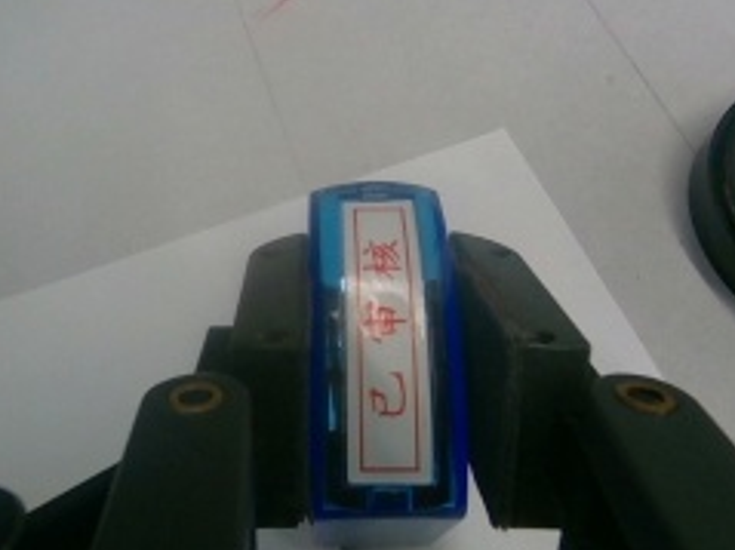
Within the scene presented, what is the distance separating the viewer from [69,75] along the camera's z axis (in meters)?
0.172

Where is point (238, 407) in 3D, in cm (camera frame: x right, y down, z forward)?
(-1.3, 1.4, 6.8)

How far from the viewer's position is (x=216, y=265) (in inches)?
5.88

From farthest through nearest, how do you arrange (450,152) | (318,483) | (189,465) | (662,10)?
1. (662,10)
2. (450,152)
3. (318,483)
4. (189,465)

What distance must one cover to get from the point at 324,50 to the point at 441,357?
11.6cm

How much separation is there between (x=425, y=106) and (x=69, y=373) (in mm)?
106

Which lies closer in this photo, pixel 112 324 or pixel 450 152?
pixel 112 324

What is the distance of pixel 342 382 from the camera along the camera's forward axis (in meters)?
0.083

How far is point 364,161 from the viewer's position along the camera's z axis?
16.2cm

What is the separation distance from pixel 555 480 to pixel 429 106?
0.370 feet

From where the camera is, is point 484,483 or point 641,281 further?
point 641,281

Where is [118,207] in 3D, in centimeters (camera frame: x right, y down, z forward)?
(-6.0, -1.6, 15.5)

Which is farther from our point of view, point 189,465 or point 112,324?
point 112,324

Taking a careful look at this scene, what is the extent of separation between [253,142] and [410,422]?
10.2 cm

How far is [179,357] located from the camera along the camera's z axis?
140 millimetres

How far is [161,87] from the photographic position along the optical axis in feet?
0.559

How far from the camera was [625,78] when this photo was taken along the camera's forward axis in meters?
0.175

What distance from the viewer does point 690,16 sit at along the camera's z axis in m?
0.184

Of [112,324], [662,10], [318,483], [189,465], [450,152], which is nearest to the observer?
[189,465]

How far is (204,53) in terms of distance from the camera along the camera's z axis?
175 mm

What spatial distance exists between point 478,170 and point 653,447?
10.5 cm

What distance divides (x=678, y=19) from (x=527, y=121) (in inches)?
2.19

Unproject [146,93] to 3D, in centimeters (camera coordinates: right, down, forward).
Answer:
(-5.8, -4.7, 16.9)
